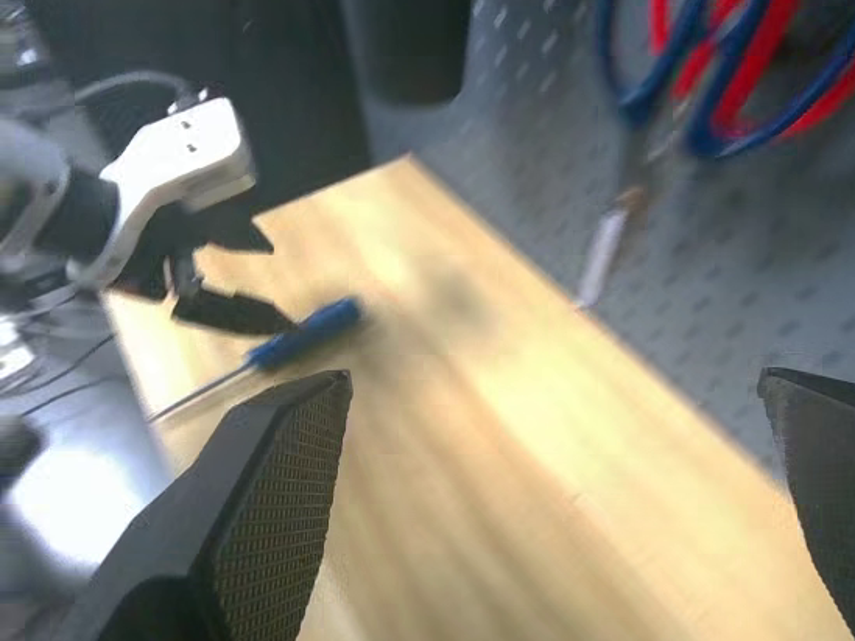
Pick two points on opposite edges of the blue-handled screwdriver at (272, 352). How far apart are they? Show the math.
True size ~ 15.8 cm
Edges: (149, 421), (359, 305)
Apparent size = sqrt((359 - 149)**2 + (421 - 305)**2) = 240 px
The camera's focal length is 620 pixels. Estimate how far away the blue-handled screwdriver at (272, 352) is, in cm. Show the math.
Distance from the camera = focal length * true size / apparent size = 620 * 15.8 / 240 = 40.8 cm
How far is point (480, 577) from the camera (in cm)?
32.4
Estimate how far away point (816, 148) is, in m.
0.242
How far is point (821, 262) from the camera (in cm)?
26.5
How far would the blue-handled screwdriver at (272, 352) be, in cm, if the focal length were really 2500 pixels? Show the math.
Distance from the camera = focal length * true size / apparent size = 2500 * 15.8 / 240 = 164.6 cm
